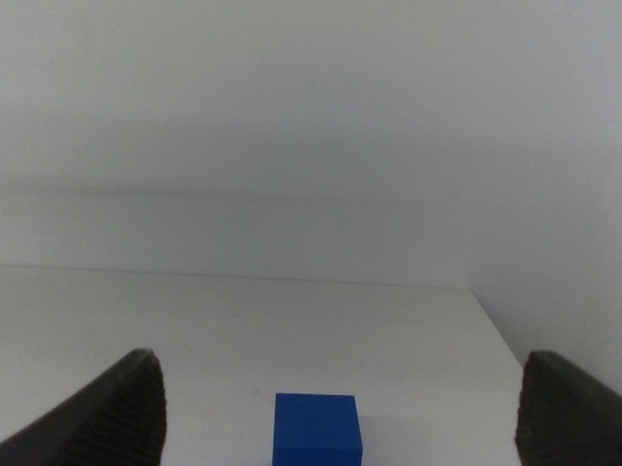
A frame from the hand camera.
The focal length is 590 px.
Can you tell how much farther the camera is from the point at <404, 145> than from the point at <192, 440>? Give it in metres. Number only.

0.235

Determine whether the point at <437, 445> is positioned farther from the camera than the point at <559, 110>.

No

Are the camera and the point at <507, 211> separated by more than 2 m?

No

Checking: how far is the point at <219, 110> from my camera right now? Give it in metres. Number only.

0.616

